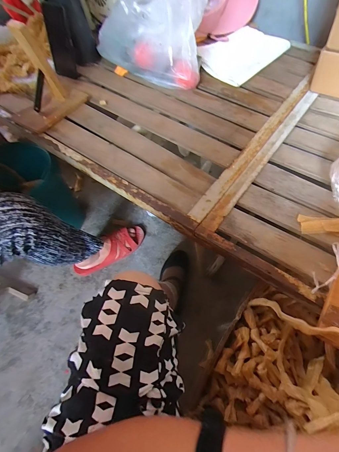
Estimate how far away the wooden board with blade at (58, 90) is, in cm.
58.5
